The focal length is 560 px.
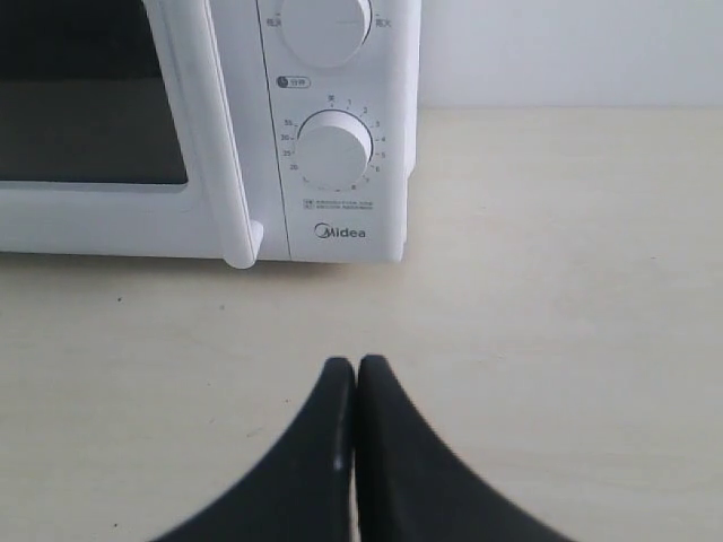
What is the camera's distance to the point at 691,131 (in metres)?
0.575

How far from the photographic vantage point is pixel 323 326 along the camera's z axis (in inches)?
14.51

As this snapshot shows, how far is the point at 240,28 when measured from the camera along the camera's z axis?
0.991 ft

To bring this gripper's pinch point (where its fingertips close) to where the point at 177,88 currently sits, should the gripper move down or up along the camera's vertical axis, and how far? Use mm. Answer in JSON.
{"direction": "up", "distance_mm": 117}

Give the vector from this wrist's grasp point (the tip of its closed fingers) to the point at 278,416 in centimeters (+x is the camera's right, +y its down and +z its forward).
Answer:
(-4.5, 6.3, 19.3)

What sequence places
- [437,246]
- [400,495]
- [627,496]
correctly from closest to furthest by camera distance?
[400,495]
[627,496]
[437,246]

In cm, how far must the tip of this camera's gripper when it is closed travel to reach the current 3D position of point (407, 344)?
23.6

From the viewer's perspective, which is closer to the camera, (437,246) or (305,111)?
(305,111)

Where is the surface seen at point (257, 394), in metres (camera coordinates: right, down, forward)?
(-0.060, 0.086, 0.326)

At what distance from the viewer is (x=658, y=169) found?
515 mm

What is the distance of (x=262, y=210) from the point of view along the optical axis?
37.1cm

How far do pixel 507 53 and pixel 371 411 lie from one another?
58.3 centimetres

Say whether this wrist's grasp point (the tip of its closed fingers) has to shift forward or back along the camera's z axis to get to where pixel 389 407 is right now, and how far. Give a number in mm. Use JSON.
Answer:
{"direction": "back", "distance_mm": 27}

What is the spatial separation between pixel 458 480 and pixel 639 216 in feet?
1.460

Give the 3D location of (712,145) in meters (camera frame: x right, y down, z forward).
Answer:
(0.345, -0.100, 0.551)

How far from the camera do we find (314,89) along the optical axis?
31.8cm

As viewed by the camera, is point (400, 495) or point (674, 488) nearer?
point (400, 495)

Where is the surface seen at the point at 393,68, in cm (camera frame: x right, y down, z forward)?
(1.9, -9.8, 30.6)

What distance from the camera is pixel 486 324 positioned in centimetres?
36.4

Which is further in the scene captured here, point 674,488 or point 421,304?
point 421,304

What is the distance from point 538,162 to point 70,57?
1.317ft

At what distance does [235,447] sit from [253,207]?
152mm

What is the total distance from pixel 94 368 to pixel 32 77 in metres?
0.179

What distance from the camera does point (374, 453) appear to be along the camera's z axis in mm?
85

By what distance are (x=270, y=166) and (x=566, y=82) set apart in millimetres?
407

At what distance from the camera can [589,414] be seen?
1.006 feet

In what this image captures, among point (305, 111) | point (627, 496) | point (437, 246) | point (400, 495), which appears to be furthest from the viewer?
point (437, 246)
